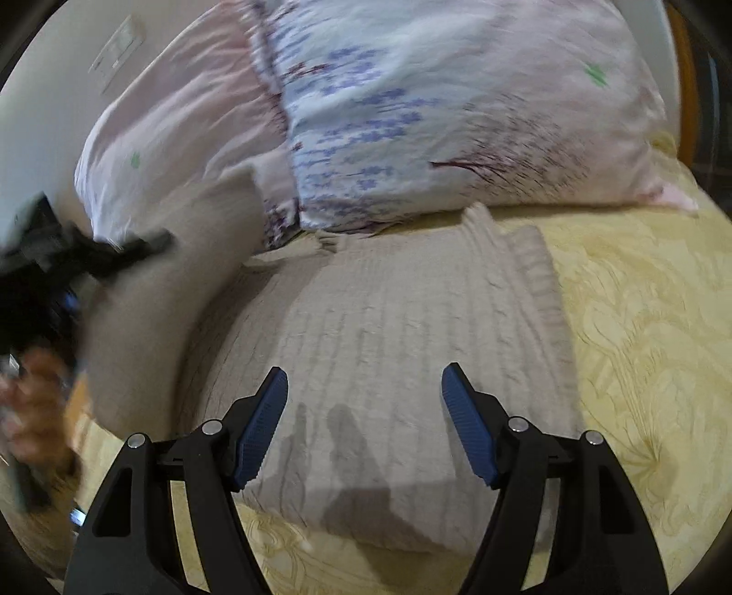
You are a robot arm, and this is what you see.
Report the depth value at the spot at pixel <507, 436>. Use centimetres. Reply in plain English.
The spot at pixel <507, 436> has a depth from the camera of 6.9 cm.
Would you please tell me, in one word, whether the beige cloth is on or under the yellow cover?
On
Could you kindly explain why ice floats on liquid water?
Ice floats because it is less dense than liquid water.
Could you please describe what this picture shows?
Two grippers are working with a beige ribbed cloth item on a yellow patterned cover, with floral pillows behind it.
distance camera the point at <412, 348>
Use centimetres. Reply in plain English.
The picture puts the point at <412, 348> at a depth of 15.1 cm.
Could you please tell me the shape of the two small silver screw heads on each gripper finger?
Small and round
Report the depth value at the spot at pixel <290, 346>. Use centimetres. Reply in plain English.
The camera is separated from the spot at pixel <290, 346> by 18.2 cm.
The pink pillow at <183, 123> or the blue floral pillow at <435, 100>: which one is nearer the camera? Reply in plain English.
For the pink pillow at <183, 123> versus the blue floral pillow at <435, 100>, closer to the camera is the blue floral pillow.
